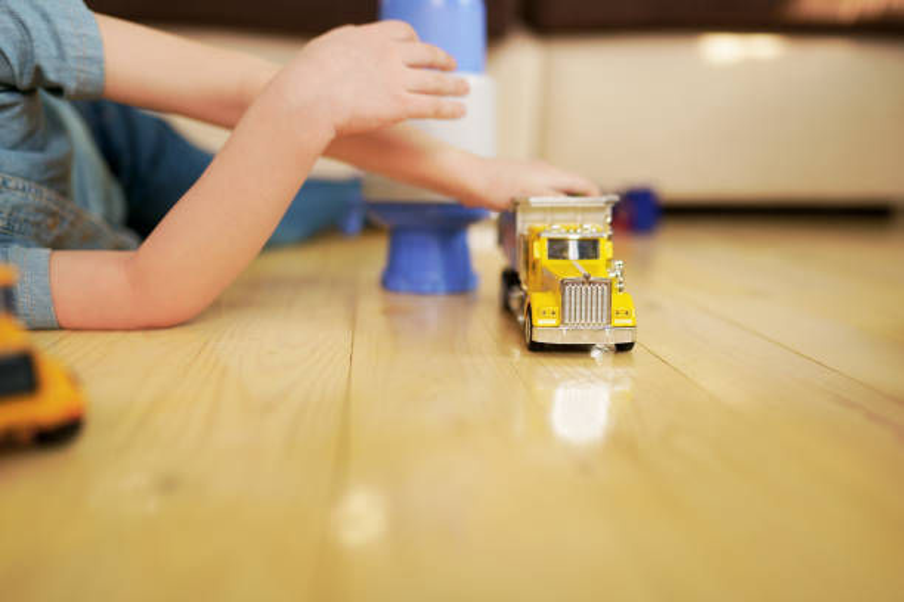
Question: Checking: how far is the yellow toy truck at (565,273) from the toy truck bumper at (584,335), in millimeters?
Answer: 38

Question: Camera-to-yellow toy truck at (565,273) range, in millimeters?
Answer: 598

Question: For the spot at (412,160) and the toy truck bumper at (584,335), how much farther from the camera is the first, in millimeters?
Answer: 101

Question: what depth is the spot at (191,255) at
[millimeters]
Answer: 597

